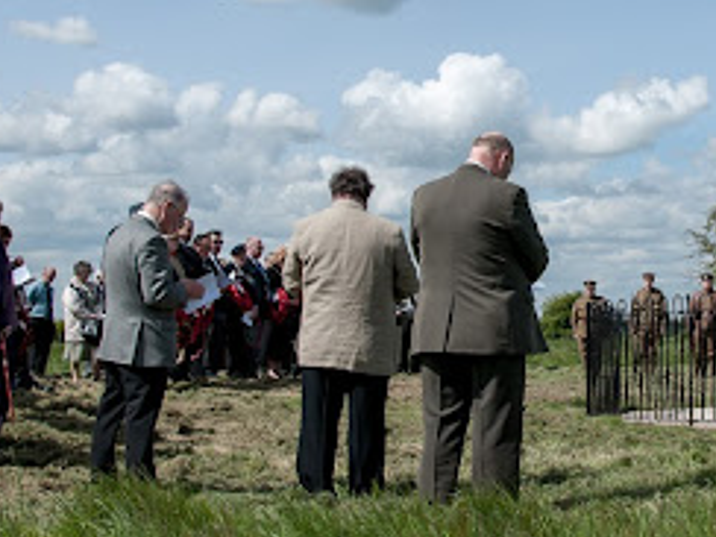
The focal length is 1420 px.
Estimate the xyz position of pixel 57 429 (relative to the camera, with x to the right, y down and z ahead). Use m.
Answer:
(-2.32, 1.26, 11.80)

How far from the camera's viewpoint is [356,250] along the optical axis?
829 cm

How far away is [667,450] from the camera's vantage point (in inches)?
413

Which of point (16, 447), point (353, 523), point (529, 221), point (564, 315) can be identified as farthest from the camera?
point (564, 315)

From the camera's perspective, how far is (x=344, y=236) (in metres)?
8.34

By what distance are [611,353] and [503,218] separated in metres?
7.50

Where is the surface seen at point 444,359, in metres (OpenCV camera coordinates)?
(0.48, 0.50, 7.82)

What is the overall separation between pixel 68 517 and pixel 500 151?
3.42m

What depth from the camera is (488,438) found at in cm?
763

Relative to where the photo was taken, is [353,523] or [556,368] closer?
[353,523]

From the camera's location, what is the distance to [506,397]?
7.64 metres

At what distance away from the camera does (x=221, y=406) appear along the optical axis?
1453 centimetres

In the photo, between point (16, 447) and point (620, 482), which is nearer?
point (620, 482)

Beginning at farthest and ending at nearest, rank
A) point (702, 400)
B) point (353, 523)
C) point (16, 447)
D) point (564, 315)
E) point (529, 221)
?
point (564, 315), point (702, 400), point (16, 447), point (529, 221), point (353, 523)

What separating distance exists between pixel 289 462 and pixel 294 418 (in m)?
3.16

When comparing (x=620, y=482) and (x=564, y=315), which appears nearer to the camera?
(x=620, y=482)

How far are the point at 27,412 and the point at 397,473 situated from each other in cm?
446

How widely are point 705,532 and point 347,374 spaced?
4.18 m

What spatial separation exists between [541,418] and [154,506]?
9.05m

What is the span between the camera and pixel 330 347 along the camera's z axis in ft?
27.1

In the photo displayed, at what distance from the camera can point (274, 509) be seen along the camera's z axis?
5.67 m

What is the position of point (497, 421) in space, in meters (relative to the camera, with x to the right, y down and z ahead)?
(0.75, 0.82, 7.63)

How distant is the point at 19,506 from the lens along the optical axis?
270 inches
